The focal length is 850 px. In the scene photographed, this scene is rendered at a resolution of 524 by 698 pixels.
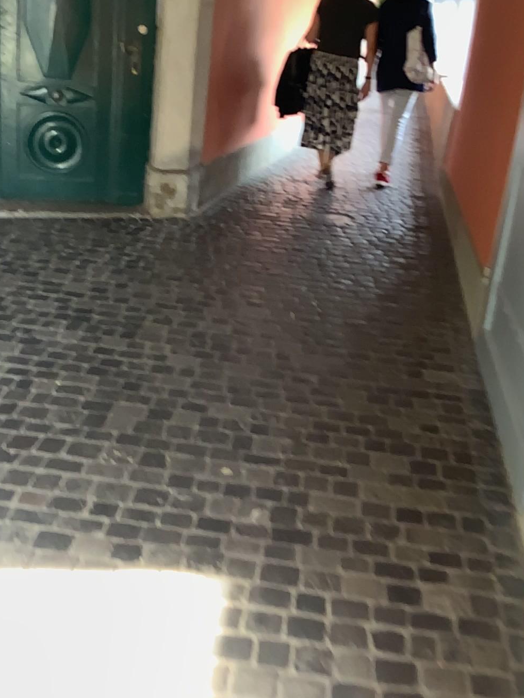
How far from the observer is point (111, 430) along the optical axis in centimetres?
288

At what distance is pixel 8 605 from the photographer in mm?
2068

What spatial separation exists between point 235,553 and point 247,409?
846 millimetres

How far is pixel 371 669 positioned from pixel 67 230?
3487 millimetres

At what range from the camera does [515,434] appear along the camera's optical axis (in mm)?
2782

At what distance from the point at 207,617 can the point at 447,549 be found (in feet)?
2.41

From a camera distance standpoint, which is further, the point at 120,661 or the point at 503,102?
the point at 503,102

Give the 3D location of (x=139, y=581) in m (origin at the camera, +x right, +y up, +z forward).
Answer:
(-0.31, -0.59, 2.19)

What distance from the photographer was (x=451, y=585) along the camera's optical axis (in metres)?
2.29

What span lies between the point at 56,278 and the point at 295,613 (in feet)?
8.15

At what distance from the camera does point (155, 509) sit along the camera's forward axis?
248cm

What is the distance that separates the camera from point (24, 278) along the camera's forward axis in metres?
4.10

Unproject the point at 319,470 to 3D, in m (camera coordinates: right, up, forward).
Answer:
(0.19, -0.39, 2.77)

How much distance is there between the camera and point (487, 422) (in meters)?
3.13

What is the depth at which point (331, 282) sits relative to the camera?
14.4 feet

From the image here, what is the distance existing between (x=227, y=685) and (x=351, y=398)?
150 centimetres

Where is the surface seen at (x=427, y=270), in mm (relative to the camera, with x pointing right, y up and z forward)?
(914, 434, 4641)

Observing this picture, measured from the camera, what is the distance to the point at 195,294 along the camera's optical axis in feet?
13.4

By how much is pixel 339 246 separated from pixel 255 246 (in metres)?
0.50
